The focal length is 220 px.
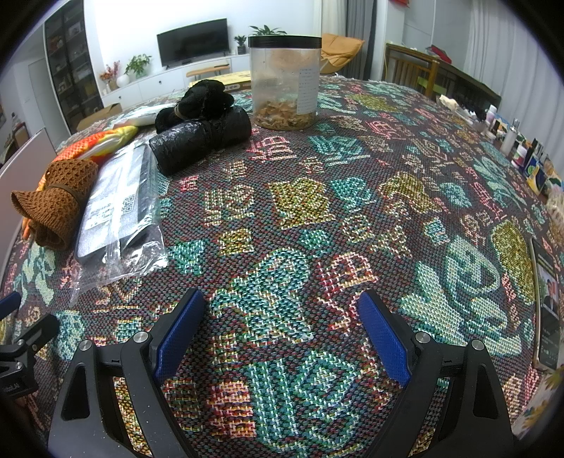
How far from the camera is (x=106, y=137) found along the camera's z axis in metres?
0.214

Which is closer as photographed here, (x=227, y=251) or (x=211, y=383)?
(x=211, y=383)

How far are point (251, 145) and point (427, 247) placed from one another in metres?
0.198

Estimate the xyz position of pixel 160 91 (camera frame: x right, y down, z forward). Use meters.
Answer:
(-1.509, -1.802, 2.036)

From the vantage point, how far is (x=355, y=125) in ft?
0.864

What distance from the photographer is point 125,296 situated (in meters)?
0.119

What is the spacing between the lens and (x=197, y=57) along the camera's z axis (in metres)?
1.932

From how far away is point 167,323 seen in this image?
0.255 ft

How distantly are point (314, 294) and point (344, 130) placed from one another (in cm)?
22.1

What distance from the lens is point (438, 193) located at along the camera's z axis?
0.180 meters

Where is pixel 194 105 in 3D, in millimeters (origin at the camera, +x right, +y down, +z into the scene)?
(-87, -131, 185)

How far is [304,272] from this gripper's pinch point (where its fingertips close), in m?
0.019

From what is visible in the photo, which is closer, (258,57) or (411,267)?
(411,267)

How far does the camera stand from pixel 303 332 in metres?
0.109

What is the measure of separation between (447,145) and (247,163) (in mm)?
316

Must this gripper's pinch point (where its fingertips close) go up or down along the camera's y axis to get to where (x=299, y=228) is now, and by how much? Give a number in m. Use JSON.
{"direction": "up", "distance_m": 0.040}

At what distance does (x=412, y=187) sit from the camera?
17.9 centimetres

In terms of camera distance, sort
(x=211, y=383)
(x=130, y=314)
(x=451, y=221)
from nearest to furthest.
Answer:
(x=211, y=383), (x=130, y=314), (x=451, y=221)

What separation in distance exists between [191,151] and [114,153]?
0.503 ft

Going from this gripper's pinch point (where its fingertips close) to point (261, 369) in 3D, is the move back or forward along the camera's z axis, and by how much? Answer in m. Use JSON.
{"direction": "back", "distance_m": 0.033}

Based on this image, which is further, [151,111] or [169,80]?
[169,80]

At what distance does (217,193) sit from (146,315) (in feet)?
0.367

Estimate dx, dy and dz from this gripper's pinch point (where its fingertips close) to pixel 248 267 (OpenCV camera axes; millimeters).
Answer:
(-20, -15, 5)

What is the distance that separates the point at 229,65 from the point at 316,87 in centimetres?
264.0

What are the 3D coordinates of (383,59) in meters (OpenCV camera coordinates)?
(1.129, -1.879, 1.589)

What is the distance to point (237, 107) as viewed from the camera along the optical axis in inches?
8.16

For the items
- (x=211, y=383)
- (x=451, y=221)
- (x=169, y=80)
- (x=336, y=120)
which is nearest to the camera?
(x=211, y=383)
